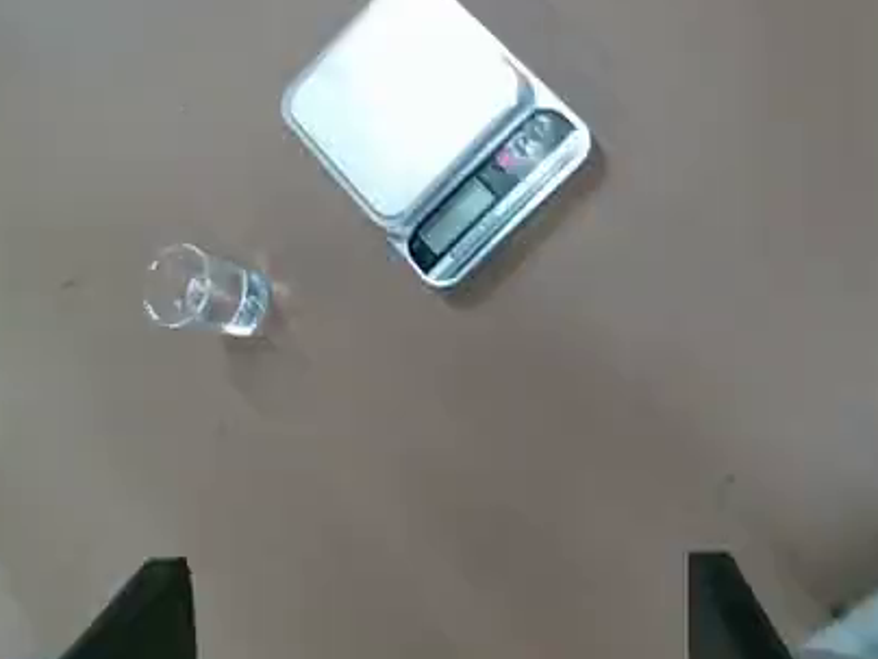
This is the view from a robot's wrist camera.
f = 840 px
How far do I need to slide sideways to line up with the balance seen at (424, 125) in cm? Answer in JSON. Use signs: + is right.
=> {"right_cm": -4.0}
Going by the picture from the wrist, should the gripper shift up or shift down to point at the balance seen at (424, 125)? Answer in JSON.
=> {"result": "up"}
How far ahead of your fingertips is the balance seen at (424, 125), counting only the way the gripper faces in cm? Answer in JSON.
=> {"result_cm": 43.4}
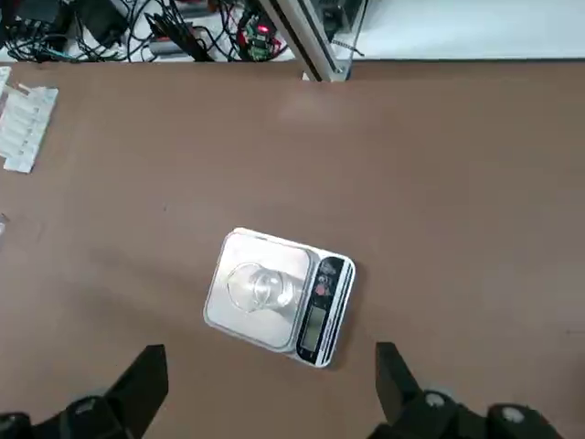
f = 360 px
How far ahead of your fingertips is the balance seen at (277, 299), counting only the way the gripper faces in cm? Answer in JSON.
=> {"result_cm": 31.2}
